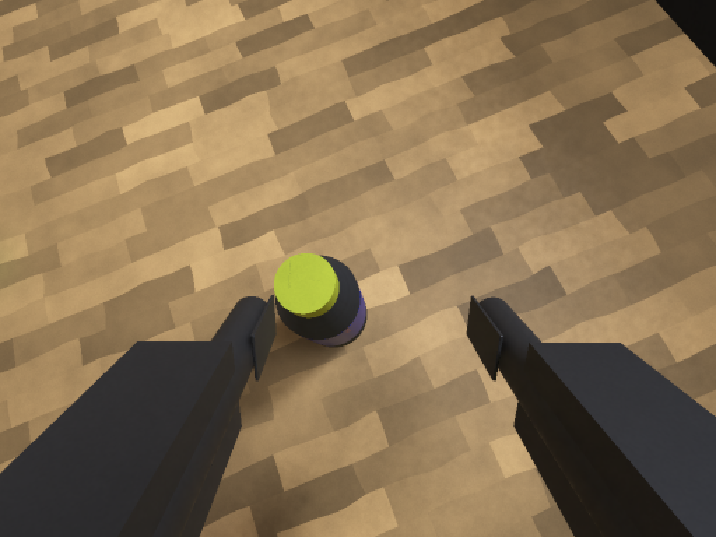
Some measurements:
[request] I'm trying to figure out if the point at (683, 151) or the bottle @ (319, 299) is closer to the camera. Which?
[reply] The bottle @ (319, 299)
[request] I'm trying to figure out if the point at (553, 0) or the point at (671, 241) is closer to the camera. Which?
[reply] The point at (671, 241)
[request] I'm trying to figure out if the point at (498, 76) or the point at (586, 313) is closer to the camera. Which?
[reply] The point at (586, 313)
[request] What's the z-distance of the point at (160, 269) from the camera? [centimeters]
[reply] About 29.5 centimetres
